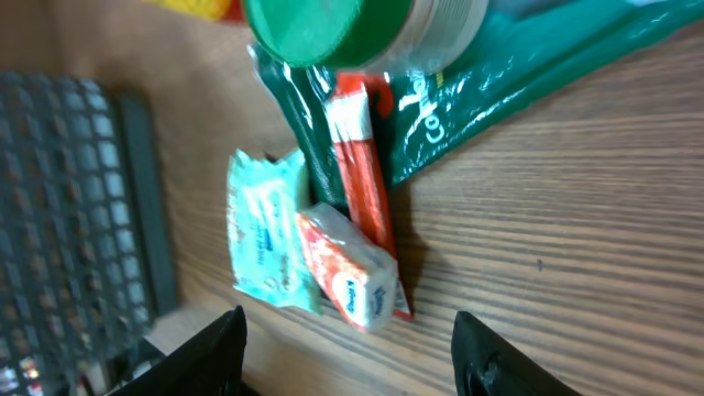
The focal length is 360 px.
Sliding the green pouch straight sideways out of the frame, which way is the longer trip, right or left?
Left
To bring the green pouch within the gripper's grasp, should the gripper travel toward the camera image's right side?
Yes
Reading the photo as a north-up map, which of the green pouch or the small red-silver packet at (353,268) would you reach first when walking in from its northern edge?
The green pouch
